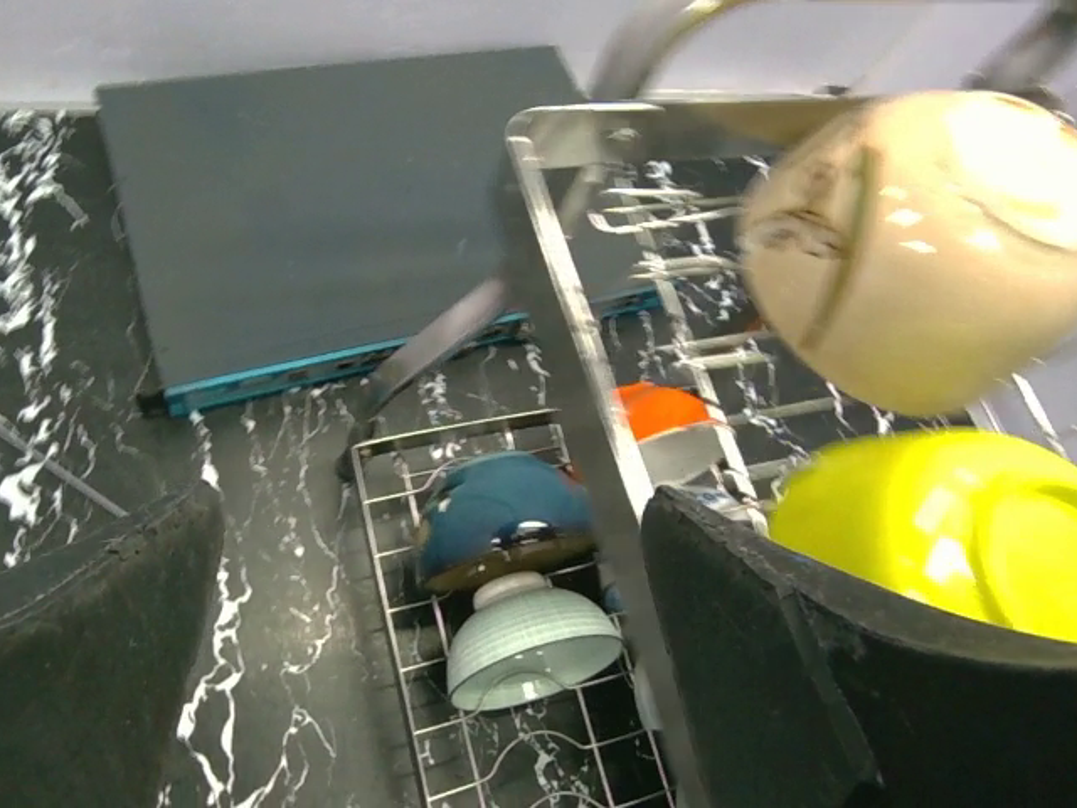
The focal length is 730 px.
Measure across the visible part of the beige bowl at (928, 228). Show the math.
Real size ≈ 10.0 cm
Edges: (847, 115), (1020, 366)
Size in pixels = sqrt((1020 - 847)^2 + (366 - 115)^2) = 305 px
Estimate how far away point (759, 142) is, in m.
0.27
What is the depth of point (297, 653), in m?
0.50
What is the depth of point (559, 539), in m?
0.43
